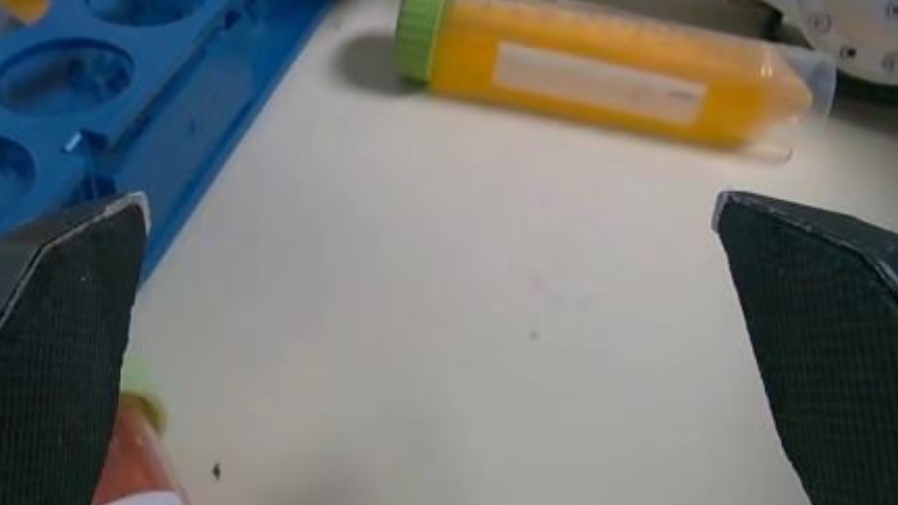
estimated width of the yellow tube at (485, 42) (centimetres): 3
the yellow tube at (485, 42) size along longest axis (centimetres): 12
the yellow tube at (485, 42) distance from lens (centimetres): 24
